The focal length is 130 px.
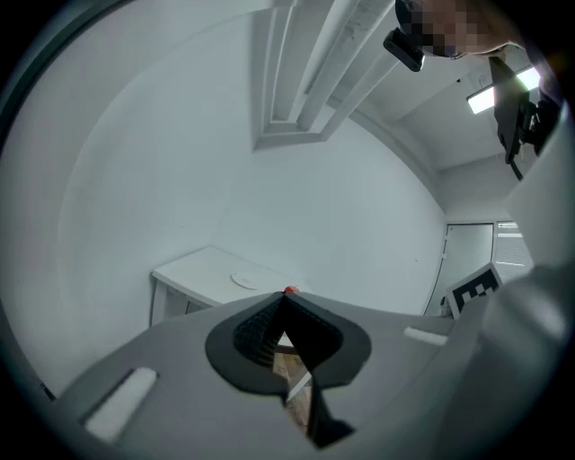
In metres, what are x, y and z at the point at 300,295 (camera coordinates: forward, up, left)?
(0.099, -0.052, -0.010)

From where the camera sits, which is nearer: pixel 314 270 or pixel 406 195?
pixel 314 270

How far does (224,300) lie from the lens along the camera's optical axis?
38.9 cm

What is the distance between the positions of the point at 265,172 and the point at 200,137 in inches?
25.74

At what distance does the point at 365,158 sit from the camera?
1.179 m

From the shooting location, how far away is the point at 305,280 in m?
1.044

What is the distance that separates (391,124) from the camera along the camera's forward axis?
1439 mm

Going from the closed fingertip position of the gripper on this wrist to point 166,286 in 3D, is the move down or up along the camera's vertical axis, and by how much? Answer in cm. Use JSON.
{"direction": "down", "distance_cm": 13.9}

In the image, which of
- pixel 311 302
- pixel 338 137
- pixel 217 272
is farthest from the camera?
pixel 338 137

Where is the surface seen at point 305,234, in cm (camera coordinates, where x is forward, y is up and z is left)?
(104.6, -4.0, -13.7)

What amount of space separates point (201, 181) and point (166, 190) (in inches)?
7.87

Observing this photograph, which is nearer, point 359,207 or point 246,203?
point 246,203

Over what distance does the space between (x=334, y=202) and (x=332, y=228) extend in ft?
0.728

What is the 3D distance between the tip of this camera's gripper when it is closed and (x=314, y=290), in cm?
108.0

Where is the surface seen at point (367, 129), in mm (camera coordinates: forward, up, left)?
(1321, 1239, -1003)

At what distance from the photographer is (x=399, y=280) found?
4.171 ft

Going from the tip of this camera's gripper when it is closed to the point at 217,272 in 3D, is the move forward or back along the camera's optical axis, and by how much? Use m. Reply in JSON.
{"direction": "forward", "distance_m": 0.459}

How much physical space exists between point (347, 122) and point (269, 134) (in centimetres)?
86.2

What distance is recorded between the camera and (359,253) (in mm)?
1145

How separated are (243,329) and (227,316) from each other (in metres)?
0.014

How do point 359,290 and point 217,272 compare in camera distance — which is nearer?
point 217,272

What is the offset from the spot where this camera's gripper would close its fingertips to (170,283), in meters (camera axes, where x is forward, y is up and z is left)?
(0.231, -0.124, 0.387)

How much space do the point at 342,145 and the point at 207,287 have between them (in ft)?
4.831

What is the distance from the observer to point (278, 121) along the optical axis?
3.318 feet

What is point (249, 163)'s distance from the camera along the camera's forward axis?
38.04 inches

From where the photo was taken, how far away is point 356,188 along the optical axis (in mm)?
1146

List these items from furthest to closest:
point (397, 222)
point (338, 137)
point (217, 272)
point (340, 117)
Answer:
1. point (397, 222)
2. point (338, 137)
3. point (340, 117)
4. point (217, 272)
